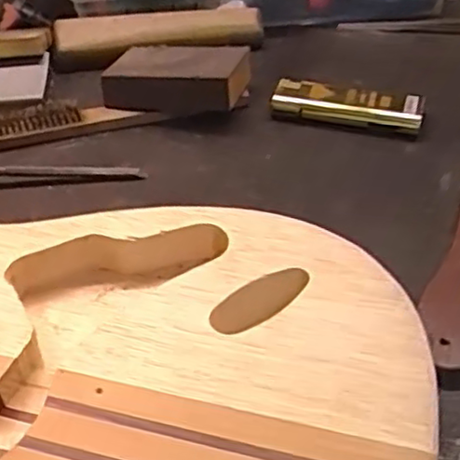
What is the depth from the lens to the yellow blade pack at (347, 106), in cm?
51.5
